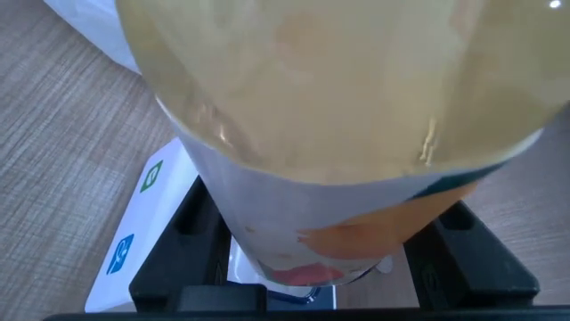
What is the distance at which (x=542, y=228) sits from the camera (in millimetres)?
243

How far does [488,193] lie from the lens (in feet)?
0.95

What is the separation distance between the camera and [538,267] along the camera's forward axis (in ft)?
0.77

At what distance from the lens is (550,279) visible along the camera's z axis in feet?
0.74

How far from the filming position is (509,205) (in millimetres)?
270

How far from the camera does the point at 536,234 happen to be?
24.5 cm

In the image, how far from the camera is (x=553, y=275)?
226mm

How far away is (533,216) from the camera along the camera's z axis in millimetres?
252

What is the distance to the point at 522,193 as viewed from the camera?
26.7cm
